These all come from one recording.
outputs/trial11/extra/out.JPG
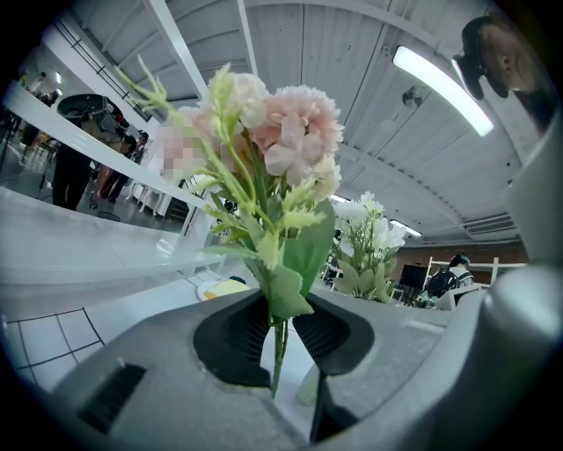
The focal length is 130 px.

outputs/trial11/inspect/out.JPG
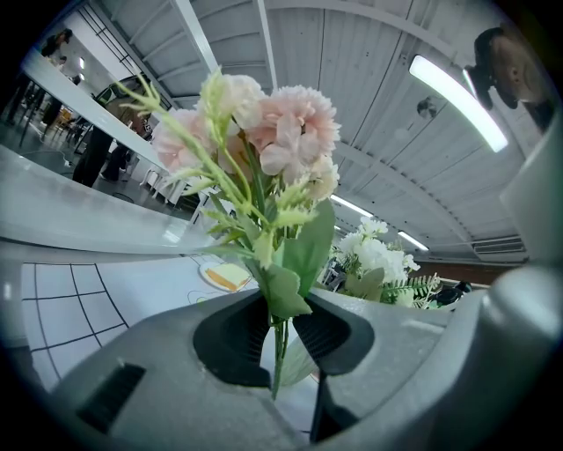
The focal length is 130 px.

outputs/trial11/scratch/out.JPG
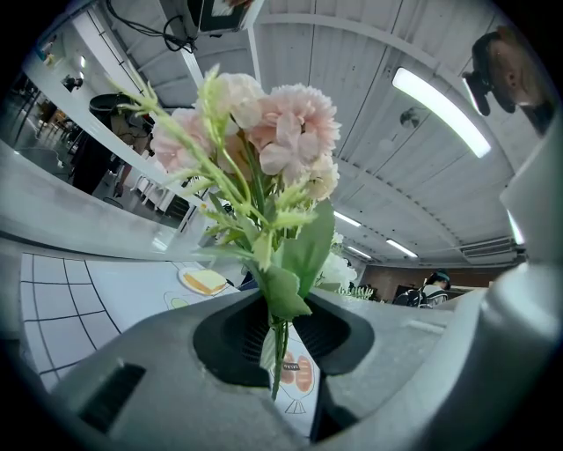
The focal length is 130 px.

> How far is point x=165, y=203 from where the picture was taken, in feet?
9.4ft
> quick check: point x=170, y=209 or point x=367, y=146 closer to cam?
Point x=367, y=146
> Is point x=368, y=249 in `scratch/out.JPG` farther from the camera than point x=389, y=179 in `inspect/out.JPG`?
Yes
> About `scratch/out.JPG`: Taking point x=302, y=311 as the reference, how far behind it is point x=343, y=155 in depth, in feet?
6.5ft
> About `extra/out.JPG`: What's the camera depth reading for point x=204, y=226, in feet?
4.9ft
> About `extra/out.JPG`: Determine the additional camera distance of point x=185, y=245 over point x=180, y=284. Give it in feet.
2.5ft
